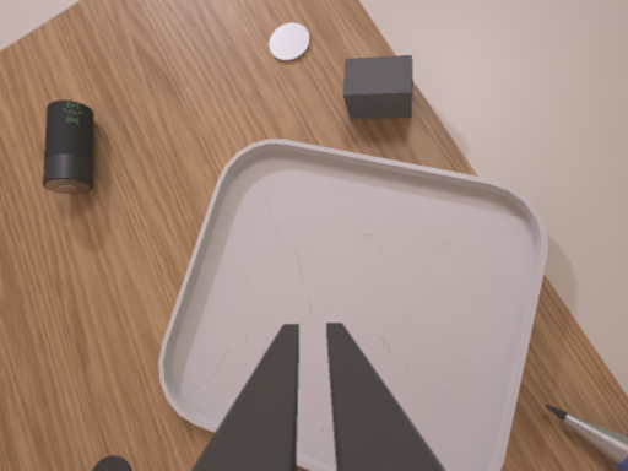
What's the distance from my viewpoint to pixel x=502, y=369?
211 mm
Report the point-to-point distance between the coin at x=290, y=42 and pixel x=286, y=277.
141 mm
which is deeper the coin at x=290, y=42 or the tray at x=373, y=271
the coin
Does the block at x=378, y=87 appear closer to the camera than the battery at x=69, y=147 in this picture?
yes
